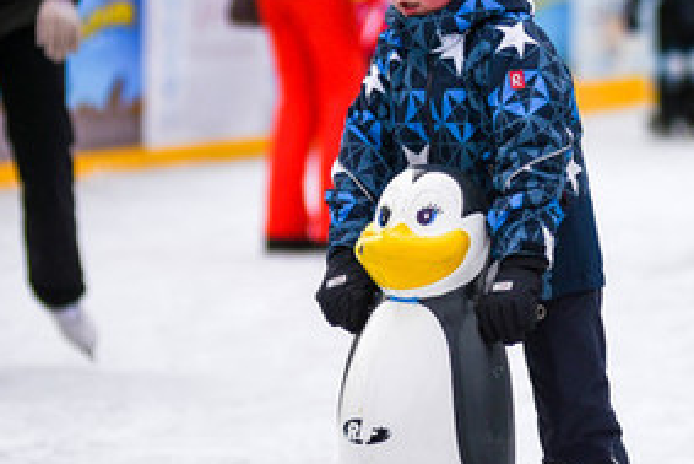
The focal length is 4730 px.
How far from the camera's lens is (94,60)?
74.4 feet

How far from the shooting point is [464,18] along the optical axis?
7858mm

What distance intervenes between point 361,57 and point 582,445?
10009mm

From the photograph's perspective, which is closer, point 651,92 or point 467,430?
point 467,430

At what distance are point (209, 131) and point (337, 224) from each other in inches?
650

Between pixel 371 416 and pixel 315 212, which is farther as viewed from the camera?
pixel 315 212

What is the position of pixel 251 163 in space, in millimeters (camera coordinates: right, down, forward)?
(-491, -353, 24365)

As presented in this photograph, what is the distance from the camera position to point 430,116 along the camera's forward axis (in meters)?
7.91

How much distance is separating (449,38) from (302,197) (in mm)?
10030

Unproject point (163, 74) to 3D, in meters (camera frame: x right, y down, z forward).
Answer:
(-0.92, -0.78, 23.69)

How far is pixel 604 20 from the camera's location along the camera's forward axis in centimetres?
3128

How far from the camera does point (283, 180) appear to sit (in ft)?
58.8

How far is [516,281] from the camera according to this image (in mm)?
7514

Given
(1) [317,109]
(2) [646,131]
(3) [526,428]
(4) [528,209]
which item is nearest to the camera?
(4) [528,209]

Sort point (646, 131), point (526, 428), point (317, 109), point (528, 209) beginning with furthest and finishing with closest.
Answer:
1. point (646, 131)
2. point (317, 109)
3. point (526, 428)
4. point (528, 209)

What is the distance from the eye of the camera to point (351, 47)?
702 inches

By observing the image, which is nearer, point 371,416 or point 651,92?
point 371,416

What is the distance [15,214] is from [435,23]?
12.3 m

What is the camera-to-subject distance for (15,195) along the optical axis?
2127cm

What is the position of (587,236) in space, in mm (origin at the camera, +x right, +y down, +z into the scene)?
(412, 9, 8105)

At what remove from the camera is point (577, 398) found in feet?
26.4

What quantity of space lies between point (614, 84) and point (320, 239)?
522 inches

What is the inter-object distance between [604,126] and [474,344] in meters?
20.9
